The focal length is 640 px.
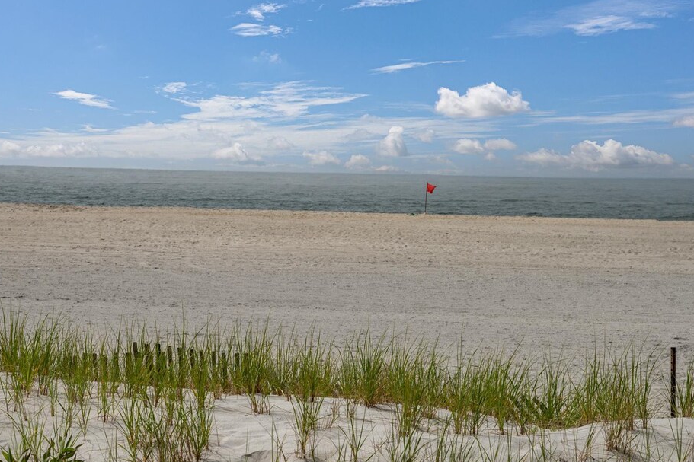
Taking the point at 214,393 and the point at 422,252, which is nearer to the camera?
the point at 214,393

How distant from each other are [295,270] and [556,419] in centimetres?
1023

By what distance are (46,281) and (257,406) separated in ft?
30.4

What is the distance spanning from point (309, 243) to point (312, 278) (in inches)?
252

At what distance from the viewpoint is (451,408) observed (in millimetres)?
4552

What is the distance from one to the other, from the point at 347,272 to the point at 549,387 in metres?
9.73

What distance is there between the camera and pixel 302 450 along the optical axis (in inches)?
149

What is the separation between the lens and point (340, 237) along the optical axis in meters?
22.1

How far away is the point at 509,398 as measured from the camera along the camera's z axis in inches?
187

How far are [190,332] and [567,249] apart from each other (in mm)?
14395

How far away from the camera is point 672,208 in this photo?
2162 inches

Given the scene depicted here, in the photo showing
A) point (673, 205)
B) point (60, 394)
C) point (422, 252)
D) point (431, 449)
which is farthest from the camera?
point (673, 205)

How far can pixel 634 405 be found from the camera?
4513 mm

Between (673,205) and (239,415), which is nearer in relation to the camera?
(239,415)

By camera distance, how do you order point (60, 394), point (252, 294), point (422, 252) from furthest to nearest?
1. point (422, 252)
2. point (252, 294)
3. point (60, 394)

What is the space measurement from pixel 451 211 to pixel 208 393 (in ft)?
140

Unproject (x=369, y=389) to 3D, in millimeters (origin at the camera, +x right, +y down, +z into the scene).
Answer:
(178, 1239, 4936)

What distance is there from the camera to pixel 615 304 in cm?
1155

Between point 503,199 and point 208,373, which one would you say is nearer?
point 208,373

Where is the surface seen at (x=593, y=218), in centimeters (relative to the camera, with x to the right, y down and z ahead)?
(1445, -69, 3792)

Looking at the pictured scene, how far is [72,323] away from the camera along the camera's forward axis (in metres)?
8.98

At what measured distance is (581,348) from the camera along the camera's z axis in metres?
8.43

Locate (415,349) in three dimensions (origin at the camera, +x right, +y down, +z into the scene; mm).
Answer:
(857, 1493, 7956)
